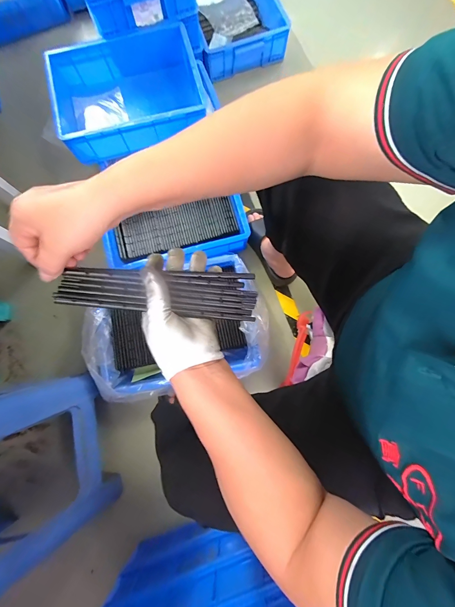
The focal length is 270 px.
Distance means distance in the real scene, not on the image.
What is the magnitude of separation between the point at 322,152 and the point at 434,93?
93mm

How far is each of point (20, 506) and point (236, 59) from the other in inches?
61.79

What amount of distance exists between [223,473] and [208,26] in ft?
4.777

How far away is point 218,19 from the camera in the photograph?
102.9cm

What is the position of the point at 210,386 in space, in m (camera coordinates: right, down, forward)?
(-0.017, 0.085, 0.278)

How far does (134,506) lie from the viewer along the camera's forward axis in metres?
0.754

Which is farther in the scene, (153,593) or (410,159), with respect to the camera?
(153,593)

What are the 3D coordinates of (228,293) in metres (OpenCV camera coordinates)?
(0.001, -0.013, 0.339)

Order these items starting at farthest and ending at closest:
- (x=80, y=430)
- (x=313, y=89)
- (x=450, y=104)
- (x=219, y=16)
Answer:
(x=219, y=16), (x=80, y=430), (x=313, y=89), (x=450, y=104)

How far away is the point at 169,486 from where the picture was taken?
0.326m

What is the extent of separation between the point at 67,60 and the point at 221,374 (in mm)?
1057

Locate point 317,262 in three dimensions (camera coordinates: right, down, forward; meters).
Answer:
(0.156, -0.071, 0.469)

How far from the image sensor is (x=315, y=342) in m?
0.572

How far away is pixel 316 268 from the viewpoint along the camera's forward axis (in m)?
0.478

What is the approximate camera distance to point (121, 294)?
0.310 meters

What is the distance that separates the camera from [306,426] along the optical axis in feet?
1.247

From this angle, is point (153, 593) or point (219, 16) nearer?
point (153, 593)

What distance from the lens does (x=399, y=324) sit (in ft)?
0.766

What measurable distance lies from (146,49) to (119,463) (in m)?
1.233

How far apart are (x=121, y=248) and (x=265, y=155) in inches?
25.45

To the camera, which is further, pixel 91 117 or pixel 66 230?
pixel 91 117

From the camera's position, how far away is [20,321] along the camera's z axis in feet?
2.681

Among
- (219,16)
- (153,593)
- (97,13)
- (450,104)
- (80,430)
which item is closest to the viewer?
(450,104)
